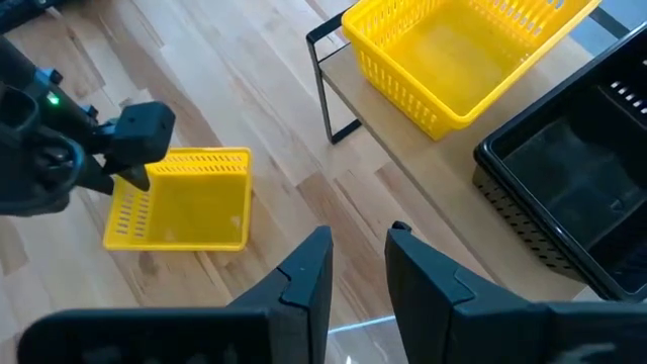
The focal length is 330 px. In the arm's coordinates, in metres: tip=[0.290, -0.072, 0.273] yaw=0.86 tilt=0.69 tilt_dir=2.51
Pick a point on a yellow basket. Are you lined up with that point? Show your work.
Yellow basket: at (460, 51)
Where the gripper would land if lowered straight down: (355, 278)
Error right in the picture ≈ 0.094 m
Error up in the picture ≈ 0.180 m
Picture right, in the arm's axes = (cos(yaw), sin(yaw)) = (cos(0.86), sin(0.86)) = (0.652, 0.758)
Picture up, in the arm's axes = (-sin(yaw), cos(yaw)) = (-0.758, 0.652)
Move = error right * picture right + error up * picture up = 0.094 * (0.652, 0.758) + 0.180 * (-0.758, 0.652) = (-0.075, 0.189) m
Target = tip + move = (0.290, -0.072) + (-0.075, 0.189) = (0.215, 0.117) m
Length of the move = sqrt((-0.075)^2 + 0.189^2) = 0.203 m
Lined up (within 0.02 m)? 0.203 >= 0.02, so no
